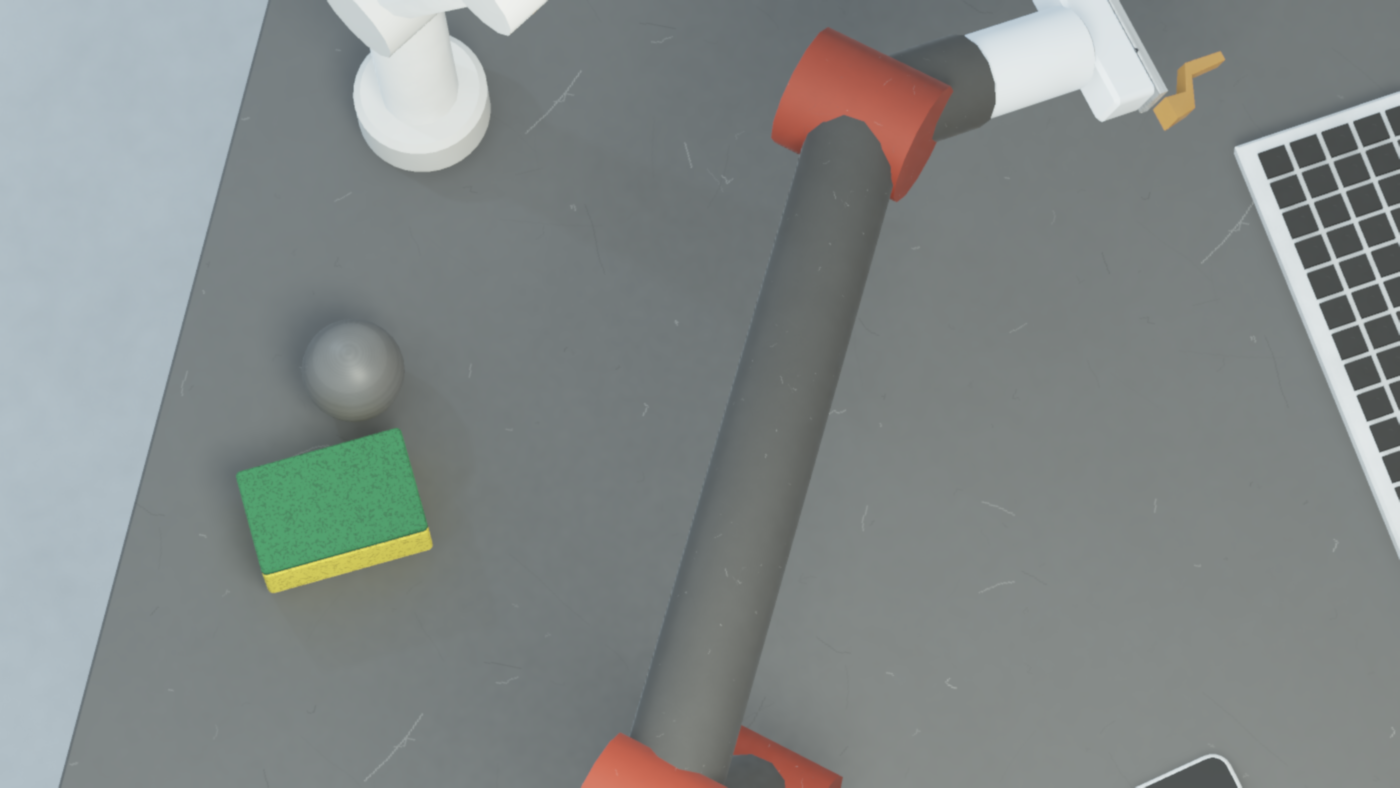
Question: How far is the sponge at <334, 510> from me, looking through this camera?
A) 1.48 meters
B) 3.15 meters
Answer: B) 3.15 meters

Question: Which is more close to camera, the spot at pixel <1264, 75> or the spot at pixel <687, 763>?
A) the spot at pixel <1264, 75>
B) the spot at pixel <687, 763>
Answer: B) the spot at pixel <687, 763>

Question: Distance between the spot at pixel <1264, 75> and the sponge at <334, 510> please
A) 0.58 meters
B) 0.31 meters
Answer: A) 0.58 meters

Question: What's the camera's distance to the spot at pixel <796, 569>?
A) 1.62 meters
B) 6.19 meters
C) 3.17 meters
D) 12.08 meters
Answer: C) 3.17 meters

